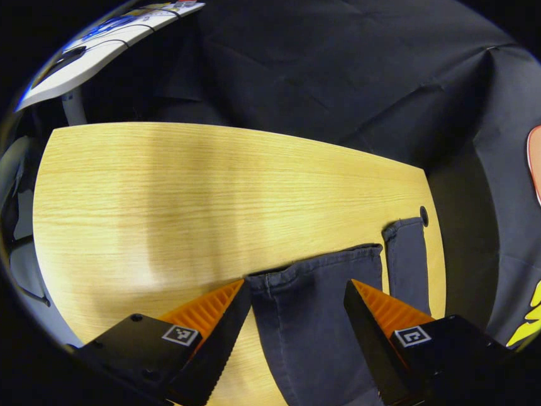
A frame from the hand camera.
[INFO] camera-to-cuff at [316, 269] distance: 175 mm.
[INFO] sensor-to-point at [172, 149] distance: 152 mm.
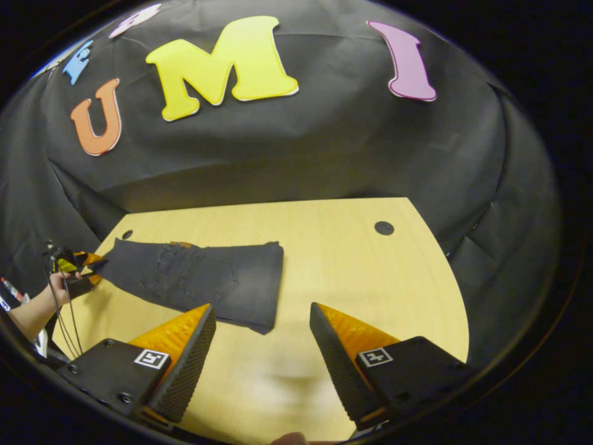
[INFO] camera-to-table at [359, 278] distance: 390 mm.
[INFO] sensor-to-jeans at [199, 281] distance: 377 mm.
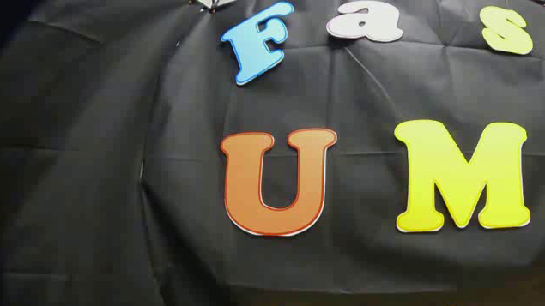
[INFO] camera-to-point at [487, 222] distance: 427 mm.
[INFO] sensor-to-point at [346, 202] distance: 564 mm.
